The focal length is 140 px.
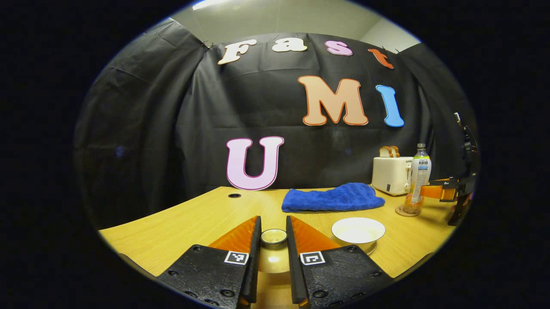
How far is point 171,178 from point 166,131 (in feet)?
0.876

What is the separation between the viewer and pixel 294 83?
2.272 ft

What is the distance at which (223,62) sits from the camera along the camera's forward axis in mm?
731

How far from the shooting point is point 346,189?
0.440 metres

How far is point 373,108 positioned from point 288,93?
20.38 inches

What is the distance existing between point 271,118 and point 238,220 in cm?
59.5

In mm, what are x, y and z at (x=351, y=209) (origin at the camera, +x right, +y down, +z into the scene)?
(230, 180, 337)

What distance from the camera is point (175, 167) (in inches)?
22.08

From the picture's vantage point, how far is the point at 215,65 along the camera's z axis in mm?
704

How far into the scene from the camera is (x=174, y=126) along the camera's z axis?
0.562 m

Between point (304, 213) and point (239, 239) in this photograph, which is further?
point (304, 213)

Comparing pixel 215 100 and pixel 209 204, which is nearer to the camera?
pixel 209 204

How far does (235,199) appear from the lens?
1.627 feet

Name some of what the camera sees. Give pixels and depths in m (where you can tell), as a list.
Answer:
- open teacup [358,230]
- teacup lid [274,235]: 0.109 m

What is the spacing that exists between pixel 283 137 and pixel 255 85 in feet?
1.328

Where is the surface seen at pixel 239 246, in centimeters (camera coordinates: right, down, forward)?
(-2.5, 7.5, 7.9)

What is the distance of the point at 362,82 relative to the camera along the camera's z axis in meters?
0.606
